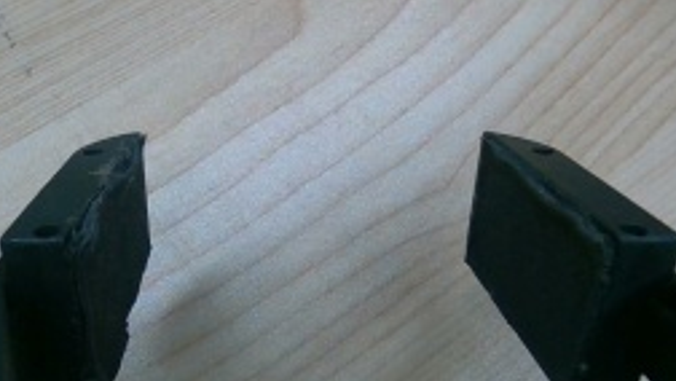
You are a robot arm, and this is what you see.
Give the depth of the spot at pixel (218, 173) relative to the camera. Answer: Roughly 12.6 centimeters from the viewpoint.
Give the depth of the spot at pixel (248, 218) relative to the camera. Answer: Roughly 12.1 centimeters from the viewpoint.
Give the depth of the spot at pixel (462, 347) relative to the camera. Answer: Roughly 11.2 centimeters from the viewpoint.
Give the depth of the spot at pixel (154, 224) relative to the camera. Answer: Roughly 11.9 centimeters from the viewpoint.
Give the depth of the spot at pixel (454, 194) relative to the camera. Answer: Roughly 12.8 centimeters from the viewpoint.
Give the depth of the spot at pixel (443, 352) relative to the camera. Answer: Roughly 11.1 centimeters from the viewpoint.
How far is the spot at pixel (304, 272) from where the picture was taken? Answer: I'd estimate 11.7 centimeters.
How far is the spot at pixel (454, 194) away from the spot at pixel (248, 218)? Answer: About 4.4 centimeters apart.
